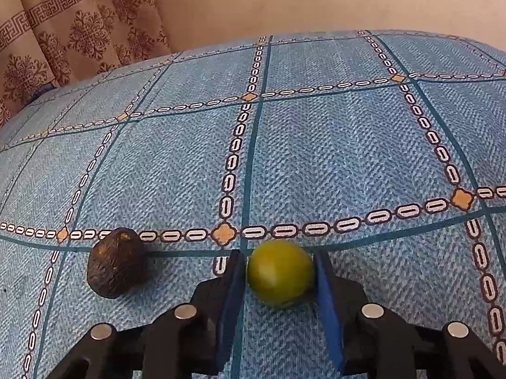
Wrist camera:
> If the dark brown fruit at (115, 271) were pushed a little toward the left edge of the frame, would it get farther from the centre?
yes
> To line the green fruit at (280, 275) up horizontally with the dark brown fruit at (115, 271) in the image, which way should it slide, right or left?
left
